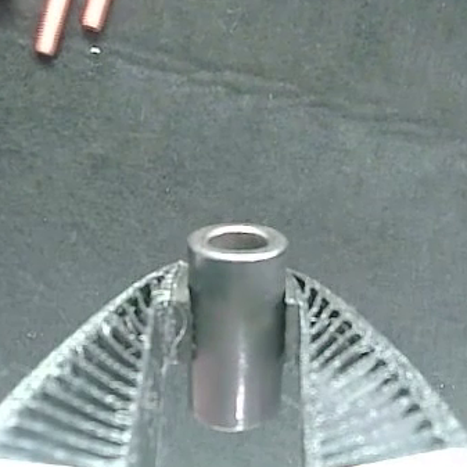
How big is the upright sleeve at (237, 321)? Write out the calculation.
True span ≈ 4.2 cm
Edge pixels: (237, 225), (237, 431)
Apparent span = 431 − 225 = 206 px
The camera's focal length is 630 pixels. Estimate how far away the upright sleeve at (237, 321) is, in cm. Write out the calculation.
Distance = focal length × true span ÷ apparent span = 630 × 4.2 ÷ 206 = 12.8 cm
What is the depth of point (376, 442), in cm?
8.7
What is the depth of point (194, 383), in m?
0.129
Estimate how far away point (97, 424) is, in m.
0.089
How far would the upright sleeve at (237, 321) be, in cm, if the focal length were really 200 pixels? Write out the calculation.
Distance = focal length × true span ÷ apparent span = 200 × 4.2 ÷ 206 = 4.1 cm
